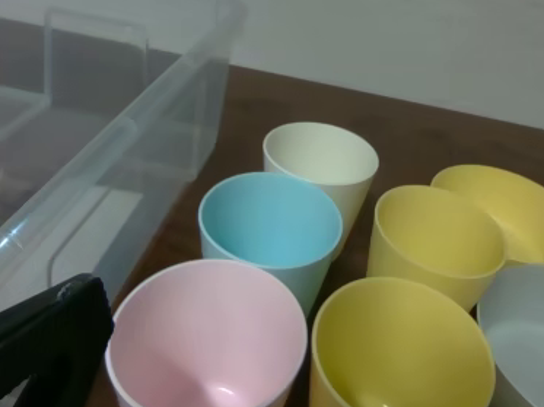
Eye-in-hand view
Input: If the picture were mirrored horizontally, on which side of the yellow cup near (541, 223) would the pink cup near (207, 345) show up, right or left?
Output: right
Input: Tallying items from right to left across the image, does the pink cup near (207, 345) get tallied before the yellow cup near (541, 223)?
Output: no
